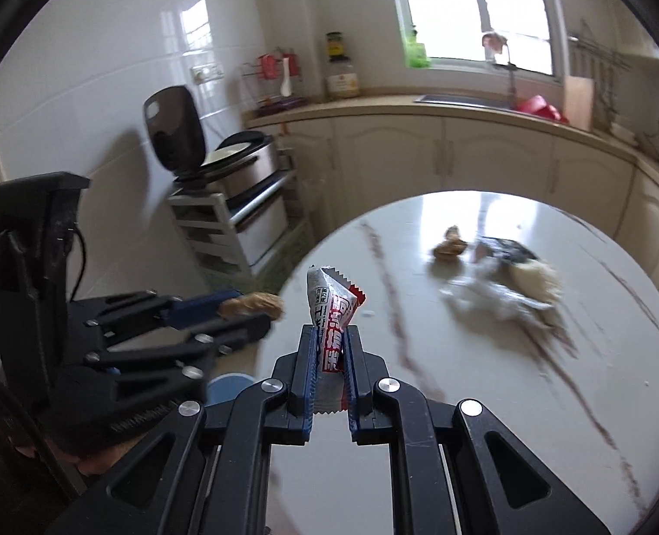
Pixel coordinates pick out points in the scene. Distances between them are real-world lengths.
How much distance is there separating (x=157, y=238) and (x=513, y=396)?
3.493ft

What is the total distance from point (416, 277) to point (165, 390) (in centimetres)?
25.0

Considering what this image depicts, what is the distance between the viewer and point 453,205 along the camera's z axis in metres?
0.39

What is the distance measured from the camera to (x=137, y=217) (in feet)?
2.47

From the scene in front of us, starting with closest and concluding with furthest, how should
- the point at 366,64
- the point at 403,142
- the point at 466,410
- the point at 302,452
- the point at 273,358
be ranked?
1. the point at 466,410
2. the point at 302,452
3. the point at 273,358
4. the point at 403,142
5. the point at 366,64

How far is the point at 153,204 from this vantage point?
80.2cm

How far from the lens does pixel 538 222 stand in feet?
1.08

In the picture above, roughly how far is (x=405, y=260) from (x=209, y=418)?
0.27 metres

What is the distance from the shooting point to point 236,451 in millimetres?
49

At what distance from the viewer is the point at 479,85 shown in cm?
100.3

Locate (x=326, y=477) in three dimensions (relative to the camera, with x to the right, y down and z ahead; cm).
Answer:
(-0.2, 14.7, 14.6)

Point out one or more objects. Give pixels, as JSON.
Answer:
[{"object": "brown scrap", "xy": [252, 306]}]

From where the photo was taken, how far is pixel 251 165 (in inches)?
31.25

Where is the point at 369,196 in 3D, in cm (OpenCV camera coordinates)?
(17.0, -30.5, 111.8)

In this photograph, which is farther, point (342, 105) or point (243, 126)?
point (243, 126)

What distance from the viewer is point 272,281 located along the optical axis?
1.04 meters

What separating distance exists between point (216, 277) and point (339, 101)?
39.75 inches
